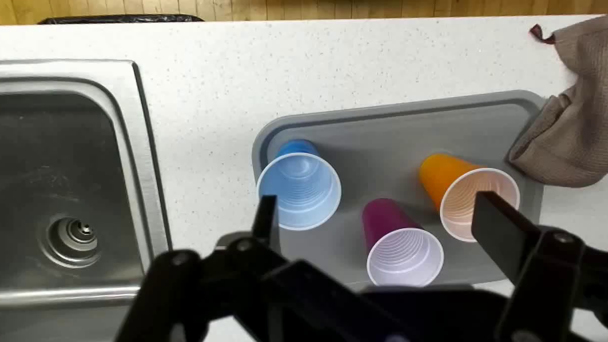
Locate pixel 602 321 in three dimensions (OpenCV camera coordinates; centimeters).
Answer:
(9.5, 4.8, 11.6)

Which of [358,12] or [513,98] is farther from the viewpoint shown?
[358,12]

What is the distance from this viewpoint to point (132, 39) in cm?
45.3

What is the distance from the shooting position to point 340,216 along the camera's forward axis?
0.547 m

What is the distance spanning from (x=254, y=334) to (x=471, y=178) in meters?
0.412

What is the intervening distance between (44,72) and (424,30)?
0.470 metres

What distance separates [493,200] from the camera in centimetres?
14.6

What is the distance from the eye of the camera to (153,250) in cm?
54.6

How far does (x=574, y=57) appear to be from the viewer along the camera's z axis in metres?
0.456

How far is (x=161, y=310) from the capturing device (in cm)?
8.9

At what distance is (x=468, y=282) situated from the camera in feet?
1.958

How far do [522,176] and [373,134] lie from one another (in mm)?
233

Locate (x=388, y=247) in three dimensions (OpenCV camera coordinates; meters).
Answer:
(0.112, 0.102, 0.485)

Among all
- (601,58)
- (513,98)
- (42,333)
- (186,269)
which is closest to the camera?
(186,269)

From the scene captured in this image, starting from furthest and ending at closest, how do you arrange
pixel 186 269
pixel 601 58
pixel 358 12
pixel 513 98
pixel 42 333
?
1. pixel 358 12
2. pixel 42 333
3. pixel 513 98
4. pixel 601 58
5. pixel 186 269

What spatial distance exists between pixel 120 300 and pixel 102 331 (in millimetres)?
53

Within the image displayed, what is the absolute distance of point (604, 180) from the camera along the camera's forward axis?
0.549m

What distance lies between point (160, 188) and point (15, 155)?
0.276 metres

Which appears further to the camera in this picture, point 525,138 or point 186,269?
point 525,138

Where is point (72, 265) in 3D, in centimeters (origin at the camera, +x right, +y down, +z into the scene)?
(-42.3, 17.3, 67.0)

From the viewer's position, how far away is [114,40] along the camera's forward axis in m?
0.453

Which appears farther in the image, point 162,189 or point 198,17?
point 198,17

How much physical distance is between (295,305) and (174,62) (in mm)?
445
